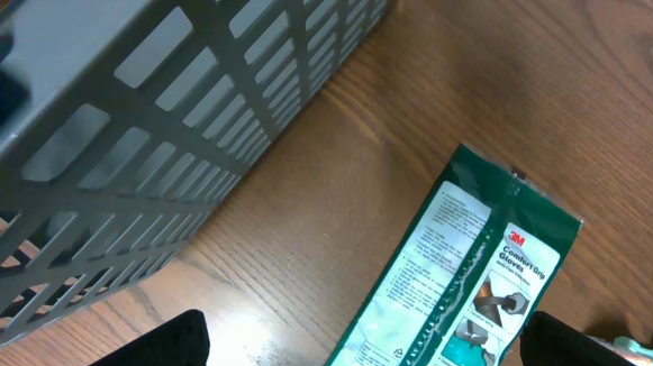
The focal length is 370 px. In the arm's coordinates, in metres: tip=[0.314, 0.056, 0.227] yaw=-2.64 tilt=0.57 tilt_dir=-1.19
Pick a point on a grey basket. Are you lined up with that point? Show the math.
Grey basket: pixel (126, 157)
Where the gripper would land: (340, 269)
Offset right in the picture ≈ -0.080 m
Offset up in the picture ≈ 0.052 m
Picture right, in the arm's axes = (cos(yaw), sin(yaw)) = (cos(-2.64), sin(-2.64)) = (-0.877, -0.481)
Picture up, in the arm's axes = (-sin(yaw), cos(yaw)) = (0.481, -0.877)
Move = offset right × picture right + offset up × picture up = -0.080 × (-0.877, -0.481) + 0.052 × (0.481, -0.877) = (0.095, -0.007) m
New position = tip + move = (0.314, 0.056) + (0.095, -0.007) = (0.409, 0.049) m
Distance to move = √(0.095² + (-0.007)²) = 0.095 m
Lined up (within 0.02 m)? 0.095 ≥ 0.02, so no
